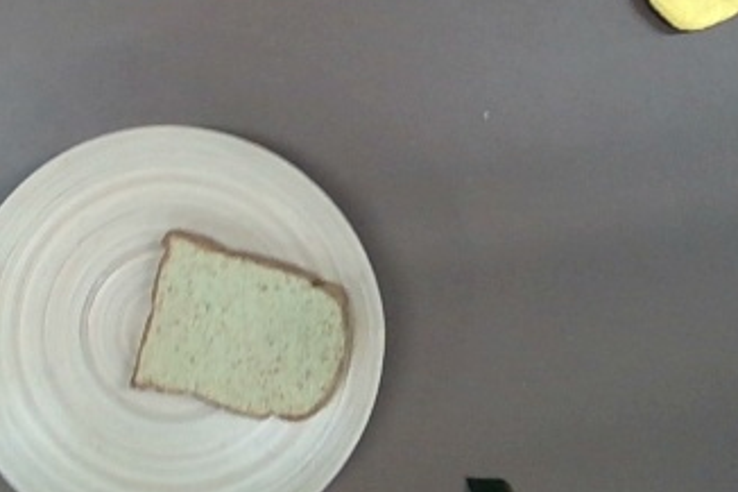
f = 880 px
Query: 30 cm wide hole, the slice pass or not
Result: yes
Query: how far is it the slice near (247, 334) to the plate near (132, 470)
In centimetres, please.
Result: It comes to 13.5 cm.
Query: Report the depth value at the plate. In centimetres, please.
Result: Maybe 64.2 cm.
